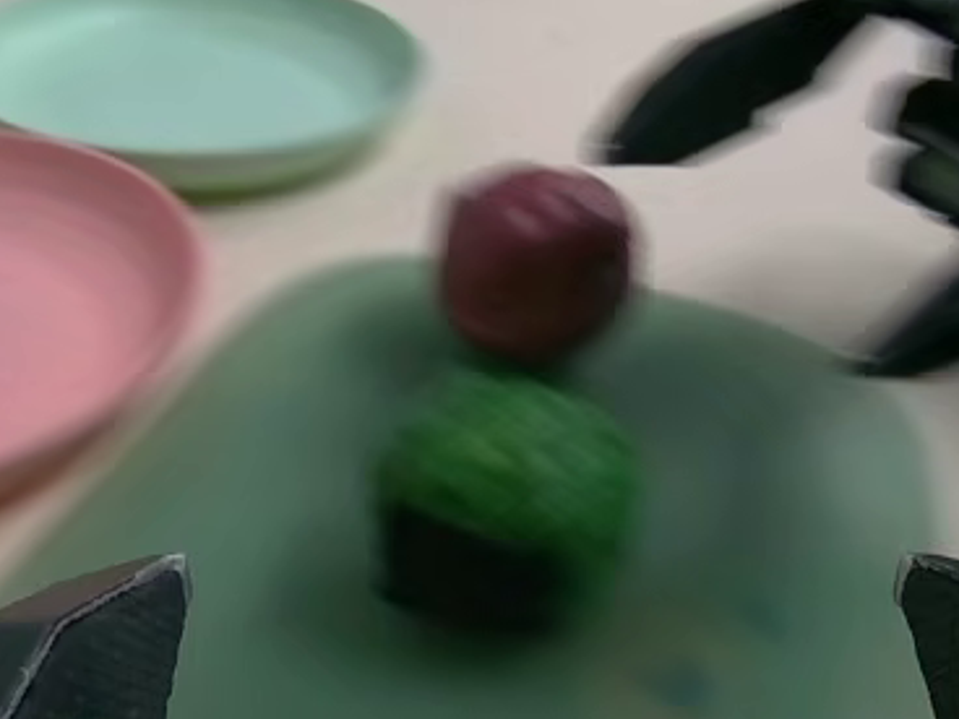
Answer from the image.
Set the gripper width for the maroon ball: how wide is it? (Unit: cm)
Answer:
approximately 5.3 cm
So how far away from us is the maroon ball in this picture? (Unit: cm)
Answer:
approximately 27.2 cm
